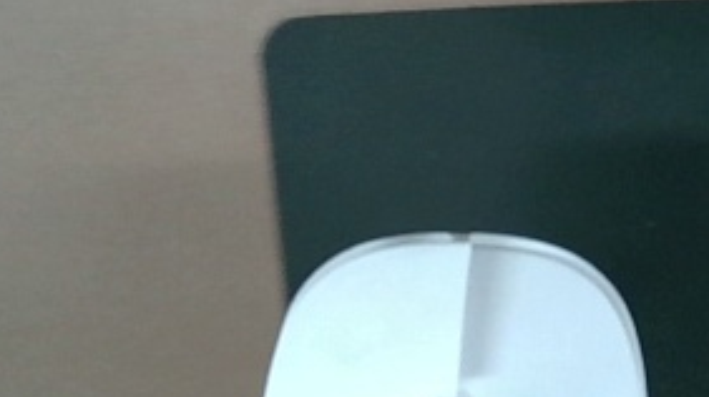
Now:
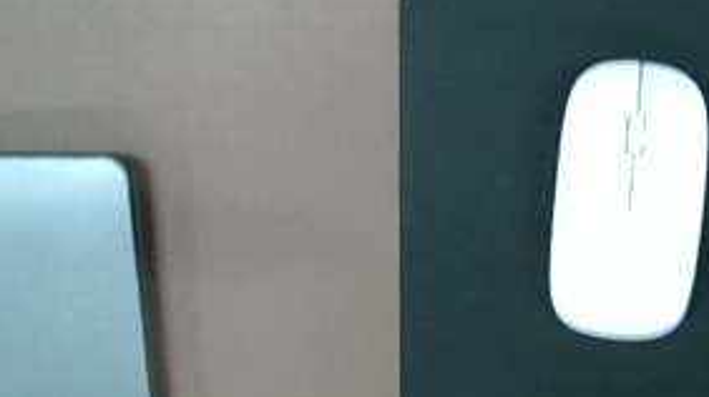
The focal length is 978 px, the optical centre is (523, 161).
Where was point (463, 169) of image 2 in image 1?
hidden
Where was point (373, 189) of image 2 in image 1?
[249, 346]
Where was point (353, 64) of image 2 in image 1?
[198, 158]
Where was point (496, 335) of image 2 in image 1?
out of view
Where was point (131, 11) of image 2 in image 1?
out of view
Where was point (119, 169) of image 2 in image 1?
out of view
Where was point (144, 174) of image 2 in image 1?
out of view
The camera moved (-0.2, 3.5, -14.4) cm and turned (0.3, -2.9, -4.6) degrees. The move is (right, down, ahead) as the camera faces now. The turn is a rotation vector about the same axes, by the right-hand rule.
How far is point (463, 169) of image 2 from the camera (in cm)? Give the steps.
Same point in image 1: hidden, so can't triangulate
Depth by eye ≈ 40.9 cm
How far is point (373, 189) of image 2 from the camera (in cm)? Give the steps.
Same point in image 1: (249, 346)
Lens distortion: small
Without the rotation = (249, 346) rotated by (-0.3, 2.9, 4.6) degrees = (288, 329)
Shift in y = 329 − 189 = 140 px
Pixels from centre = 329 − 161 = 168 px
Depth = (focal length × move down − pixels from centre × move ahead) / shift = (978 × 3.5 − 168 × (-14.4)) / 140 = (3423 − (-2419.2)) / 140 = 5842.2 / 140 = 41.7 cm
